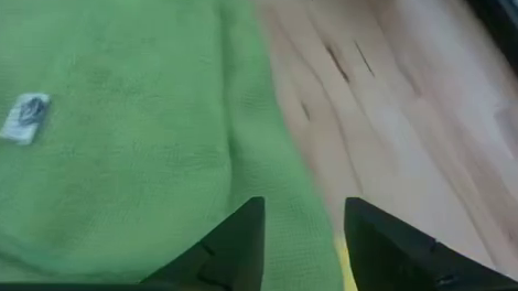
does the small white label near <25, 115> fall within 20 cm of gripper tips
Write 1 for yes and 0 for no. 1
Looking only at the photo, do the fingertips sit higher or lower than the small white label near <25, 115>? Lower.
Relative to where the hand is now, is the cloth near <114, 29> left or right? Left.
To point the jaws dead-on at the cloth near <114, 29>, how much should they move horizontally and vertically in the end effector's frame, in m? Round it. Left: 0.09 m / up: 0.05 m.
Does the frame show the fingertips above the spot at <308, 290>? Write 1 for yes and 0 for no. 1.
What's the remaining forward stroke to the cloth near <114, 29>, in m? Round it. 0.10 m.
